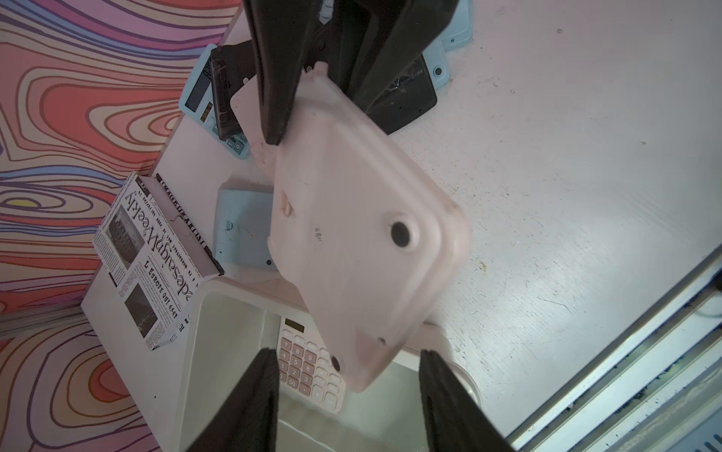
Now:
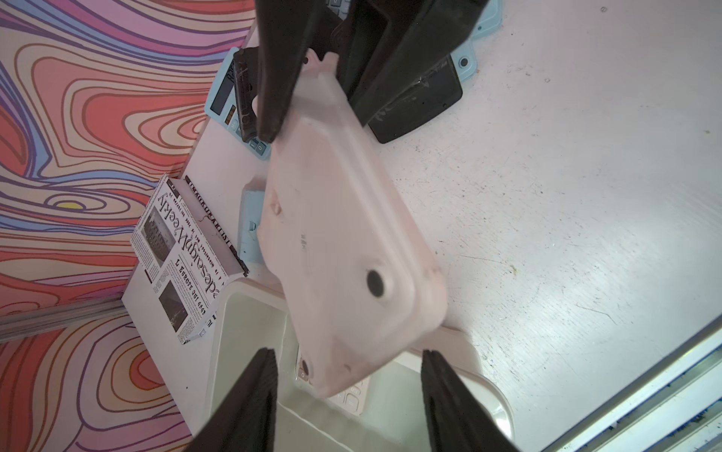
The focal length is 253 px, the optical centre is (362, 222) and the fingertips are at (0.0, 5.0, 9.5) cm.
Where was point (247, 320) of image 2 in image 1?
[224, 321]
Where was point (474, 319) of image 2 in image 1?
[447, 314]
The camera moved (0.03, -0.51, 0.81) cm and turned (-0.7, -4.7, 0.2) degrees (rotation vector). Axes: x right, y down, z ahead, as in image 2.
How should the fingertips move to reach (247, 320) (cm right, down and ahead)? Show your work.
In image 1: (224, 321)
Lens distortion: small
With the camera's turn undone = (224, 321) rotated by (0.7, 4.7, -0.2) degrees = (251, 314)
Disparity in y = 314 - 320 = -6 px, too small to triangulate
Depth ≈ 29.2 cm
Right of the camera ≈ -13.4 cm
Down from the camera ≈ 10.6 cm
Offset = (right, down, depth) - fingertips = (-13.4, 10.6, 29.2) - (0.0, 5.0, 9.5) = (-13.4, 5.6, 19.7) cm
Between the fingers? no
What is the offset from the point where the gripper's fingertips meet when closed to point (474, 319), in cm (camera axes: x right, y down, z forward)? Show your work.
In image 1: (447, 314)
Lens distortion: small
With the camera's turn undone = (447, 314) rotated by (0.7, 4.7, -0.2) degrees = (471, 313)
Disparity in y = 313 - 319 = -6 px, too small to triangulate
Depth ≈ 31.0 cm
Right of the camera ≈ 13.7 cm
Down from the camera ≈ 11.2 cm
Offset = (right, down, depth) - fingertips = (13.7, 11.2, 31.0) - (0.0, 5.0, 9.5) = (13.7, 6.2, 21.5) cm
Between the fingers? no
